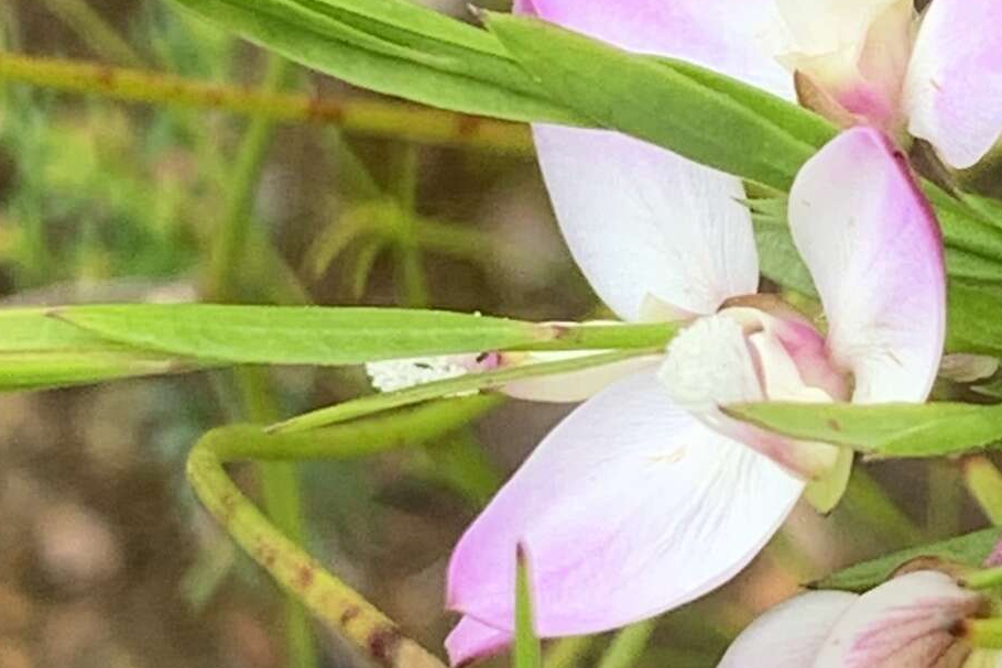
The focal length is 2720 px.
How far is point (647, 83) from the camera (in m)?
0.09
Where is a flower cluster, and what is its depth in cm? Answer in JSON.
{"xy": [674, 441], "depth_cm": 9.8}
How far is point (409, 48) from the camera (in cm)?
9.4
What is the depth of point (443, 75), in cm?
9.5
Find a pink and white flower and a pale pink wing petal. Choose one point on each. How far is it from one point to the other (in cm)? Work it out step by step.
Pink and white flower: at (667, 409), depth ≈ 9.9 cm
Pale pink wing petal: at (647, 7), depth ≈ 10.2 cm
Difference across the image ≈ 1.5 cm
Depth difference = 10.2 - 9.9 = 0.3 cm
Total distance = sqrt(difference across the image^2 + depth difference^2) = sqrt(1.5^2 + 0.3^2) = 1.5 cm
